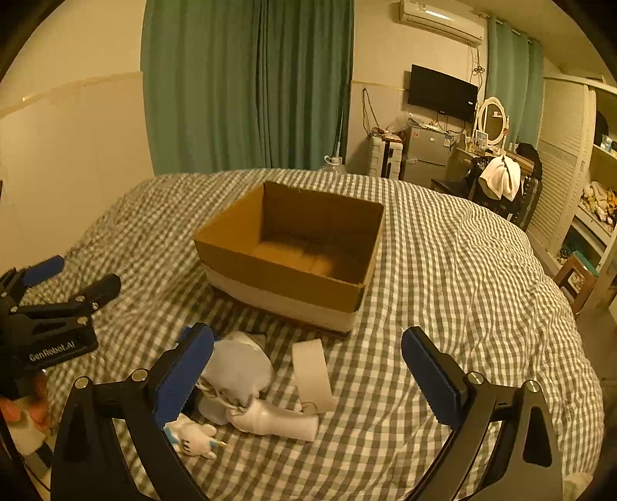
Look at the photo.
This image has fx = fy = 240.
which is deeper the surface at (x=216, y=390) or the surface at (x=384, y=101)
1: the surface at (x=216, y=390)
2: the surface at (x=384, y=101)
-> 2: the surface at (x=384, y=101)
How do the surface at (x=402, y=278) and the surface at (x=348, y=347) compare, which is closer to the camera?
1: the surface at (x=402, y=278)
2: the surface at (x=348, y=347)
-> 2: the surface at (x=348, y=347)
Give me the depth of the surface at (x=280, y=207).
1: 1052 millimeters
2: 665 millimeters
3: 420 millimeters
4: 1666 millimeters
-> 3: 420 millimeters
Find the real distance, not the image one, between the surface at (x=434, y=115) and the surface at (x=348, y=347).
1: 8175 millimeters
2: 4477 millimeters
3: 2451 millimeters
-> 3: 2451 millimeters
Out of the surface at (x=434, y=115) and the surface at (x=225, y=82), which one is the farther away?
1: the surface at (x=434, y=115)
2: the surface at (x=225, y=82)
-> 1: the surface at (x=434, y=115)
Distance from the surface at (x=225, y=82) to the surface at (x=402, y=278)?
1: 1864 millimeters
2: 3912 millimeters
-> 1: 1864 millimeters
